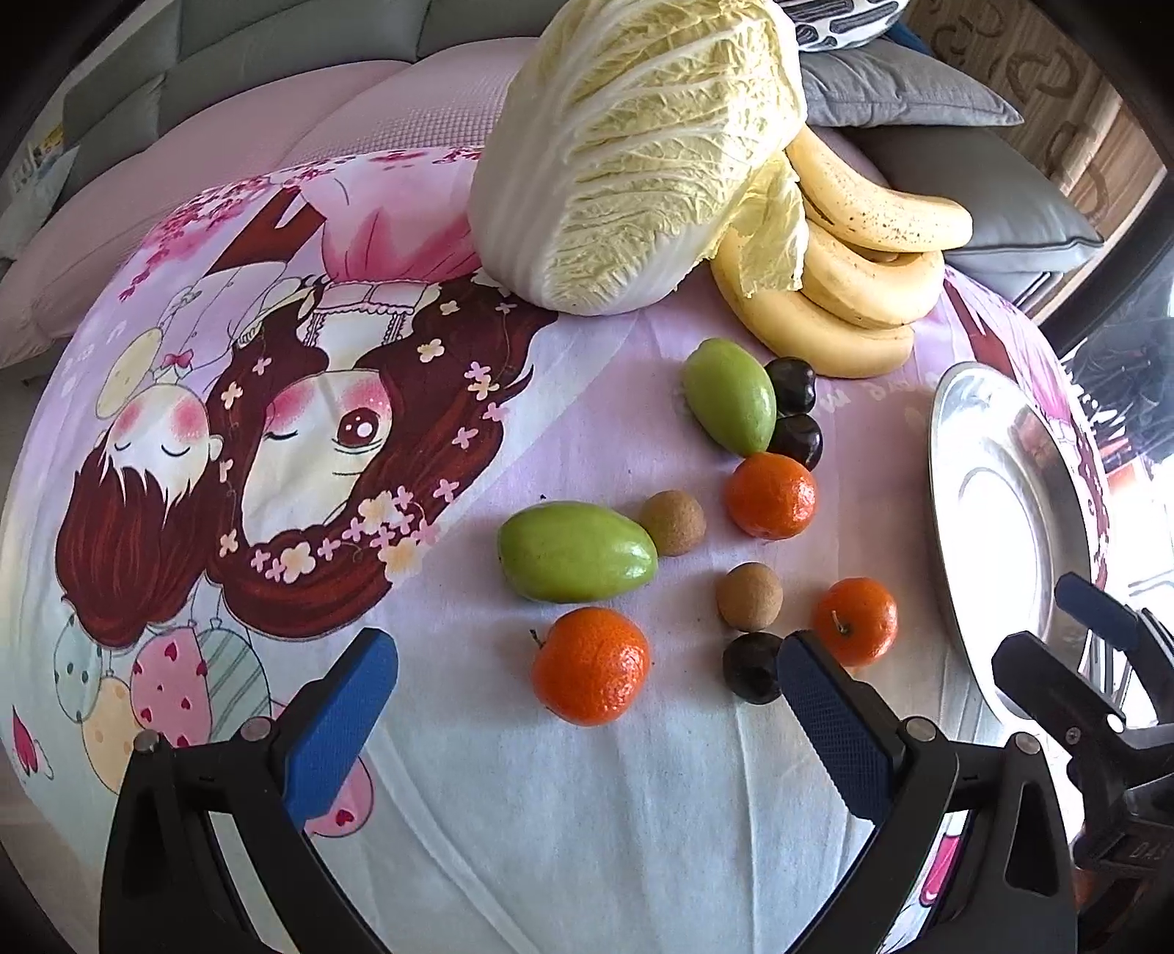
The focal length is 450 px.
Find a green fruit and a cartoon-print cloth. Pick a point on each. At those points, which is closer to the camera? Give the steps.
Green fruit: pixel (560, 551), depth ≈ 14.6 cm
Cartoon-print cloth: pixel (287, 435), depth ≈ 17.5 cm
Comparison: 14.6 < 17.5
Closer to the camera: green fruit
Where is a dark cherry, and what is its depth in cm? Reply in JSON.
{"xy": [748, 660], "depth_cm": 15.2}
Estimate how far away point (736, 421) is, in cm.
17.6
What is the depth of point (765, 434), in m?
0.178
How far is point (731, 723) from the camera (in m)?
0.156
